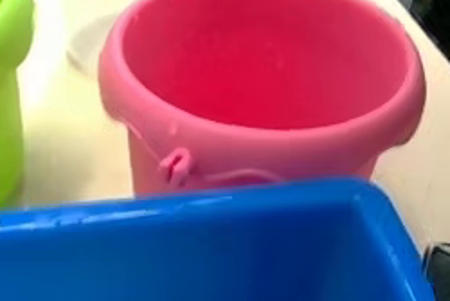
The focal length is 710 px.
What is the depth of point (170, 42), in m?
0.27
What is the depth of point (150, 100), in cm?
21.0
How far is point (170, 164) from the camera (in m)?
0.20
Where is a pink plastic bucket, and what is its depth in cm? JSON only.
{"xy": [263, 80], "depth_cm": 29.6}
